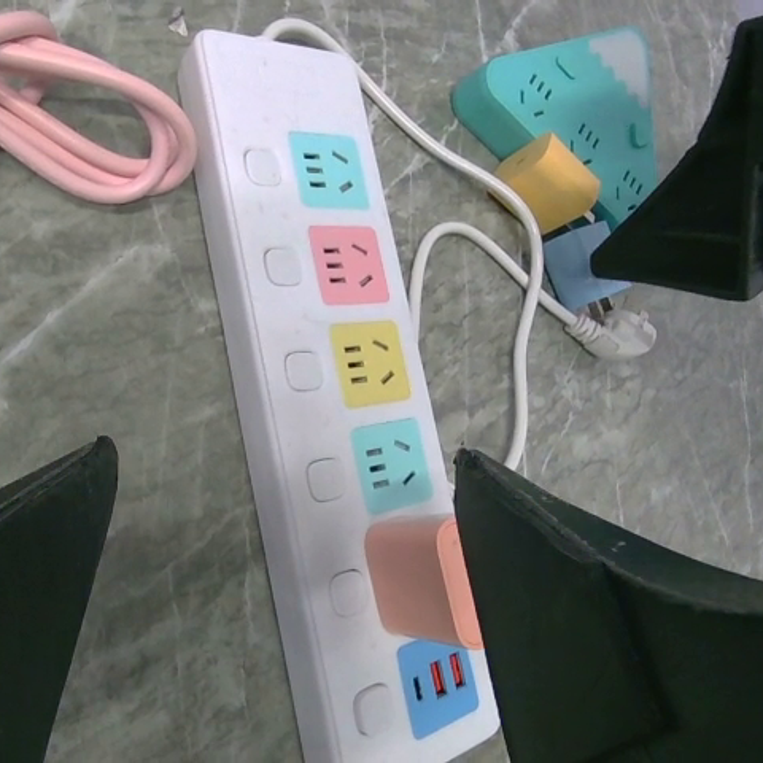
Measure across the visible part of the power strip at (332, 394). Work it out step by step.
Real size ≈ 7.9 cm
Opposite edges: (240, 413), (423, 377)
Size in pixels = √((423 - 240)² + (413 - 377)²) = 187 px
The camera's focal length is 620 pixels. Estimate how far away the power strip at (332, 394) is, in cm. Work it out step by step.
Depth = focal length · real size / size in pixels = 620 · 7.9 / 187 = 26.2 cm
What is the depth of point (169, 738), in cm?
21.5
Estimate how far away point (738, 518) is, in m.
0.41
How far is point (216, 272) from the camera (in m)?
0.25
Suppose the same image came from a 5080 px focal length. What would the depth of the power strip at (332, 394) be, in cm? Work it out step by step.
Depth = focal length · real size / size in pixels = 5080 · 7.9 / 187 = 214.6 cm
